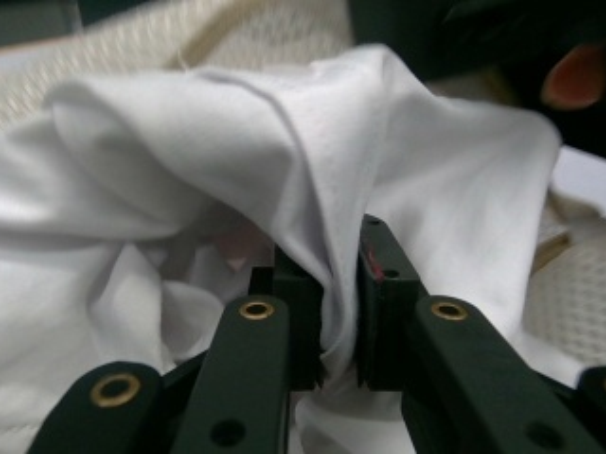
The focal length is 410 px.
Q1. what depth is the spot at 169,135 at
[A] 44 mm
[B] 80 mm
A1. [B]

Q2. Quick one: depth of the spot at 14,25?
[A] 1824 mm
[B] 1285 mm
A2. [B]

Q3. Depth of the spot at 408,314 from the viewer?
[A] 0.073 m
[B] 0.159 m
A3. [A]

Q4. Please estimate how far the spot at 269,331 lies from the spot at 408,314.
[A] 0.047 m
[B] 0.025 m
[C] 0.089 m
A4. [B]

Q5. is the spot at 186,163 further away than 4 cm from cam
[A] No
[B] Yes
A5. [B]

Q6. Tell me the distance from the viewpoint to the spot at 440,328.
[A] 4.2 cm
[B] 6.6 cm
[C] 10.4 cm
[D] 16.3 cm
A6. [B]

